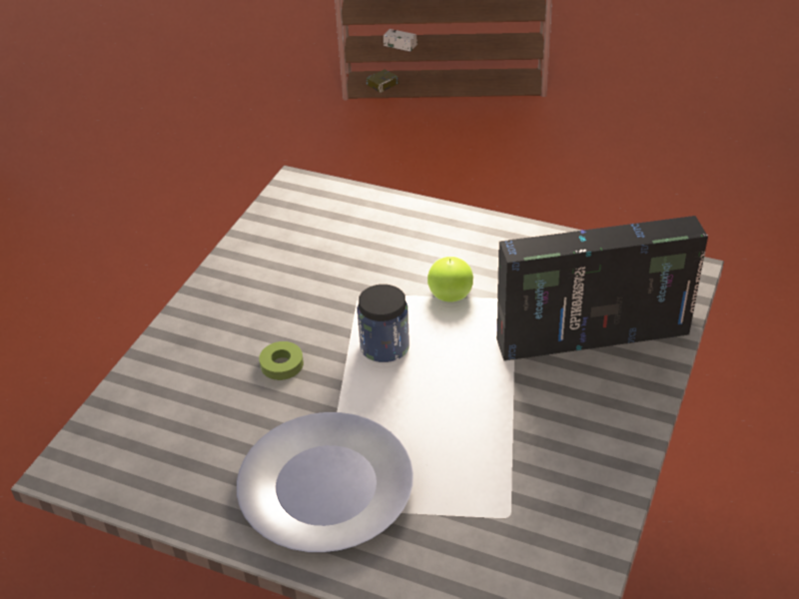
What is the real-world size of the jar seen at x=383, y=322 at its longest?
0.12 meters
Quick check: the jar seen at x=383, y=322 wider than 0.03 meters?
yep
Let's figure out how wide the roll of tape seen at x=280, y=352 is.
0.07 meters
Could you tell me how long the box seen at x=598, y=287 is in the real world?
0.32 meters
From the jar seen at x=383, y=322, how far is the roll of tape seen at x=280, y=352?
0.19 meters
